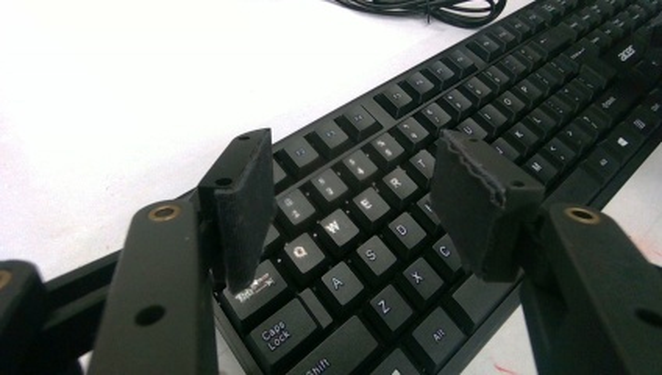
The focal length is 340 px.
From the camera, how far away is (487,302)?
14.1cm

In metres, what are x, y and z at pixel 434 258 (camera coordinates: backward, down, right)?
(-0.147, 0.031, 0.045)

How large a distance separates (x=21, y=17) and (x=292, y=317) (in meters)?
0.256

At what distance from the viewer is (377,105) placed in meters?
0.188

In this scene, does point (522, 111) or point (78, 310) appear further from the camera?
point (522, 111)

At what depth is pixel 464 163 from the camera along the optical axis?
0.092m

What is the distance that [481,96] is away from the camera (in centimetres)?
19.7

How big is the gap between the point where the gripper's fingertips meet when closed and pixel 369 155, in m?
0.066

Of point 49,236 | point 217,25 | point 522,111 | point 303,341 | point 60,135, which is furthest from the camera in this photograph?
point 217,25

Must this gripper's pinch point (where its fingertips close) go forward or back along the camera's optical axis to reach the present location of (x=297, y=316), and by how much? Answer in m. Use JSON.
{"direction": "forward", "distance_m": 0.020}

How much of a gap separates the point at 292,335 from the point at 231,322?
24 millimetres

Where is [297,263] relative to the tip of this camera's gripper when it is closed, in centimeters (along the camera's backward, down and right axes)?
(-2.9, 3.5, -1.8)

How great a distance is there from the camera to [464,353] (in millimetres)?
133

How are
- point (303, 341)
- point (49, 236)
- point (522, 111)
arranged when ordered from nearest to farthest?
1. point (303, 341)
2. point (49, 236)
3. point (522, 111)

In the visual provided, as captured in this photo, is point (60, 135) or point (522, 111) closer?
point (60, 135)

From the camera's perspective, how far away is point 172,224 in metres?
0.072

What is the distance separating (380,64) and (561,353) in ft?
0.682

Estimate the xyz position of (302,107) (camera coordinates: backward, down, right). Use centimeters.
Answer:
(-20.5, -4.9, -1.8)

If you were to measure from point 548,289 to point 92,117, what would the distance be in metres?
0.217

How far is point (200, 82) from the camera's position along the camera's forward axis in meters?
0.205

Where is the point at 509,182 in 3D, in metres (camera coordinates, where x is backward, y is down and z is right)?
(-0.078, -0.001, 0.041)

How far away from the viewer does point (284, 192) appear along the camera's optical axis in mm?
154

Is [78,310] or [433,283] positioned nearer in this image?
[78,310]

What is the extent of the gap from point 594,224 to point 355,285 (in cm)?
8.6

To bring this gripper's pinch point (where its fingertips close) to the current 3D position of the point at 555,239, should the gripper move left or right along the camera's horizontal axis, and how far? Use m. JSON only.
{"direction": "right", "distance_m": 0.040}

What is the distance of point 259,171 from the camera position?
96 millimetres

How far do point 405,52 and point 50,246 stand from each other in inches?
9.33
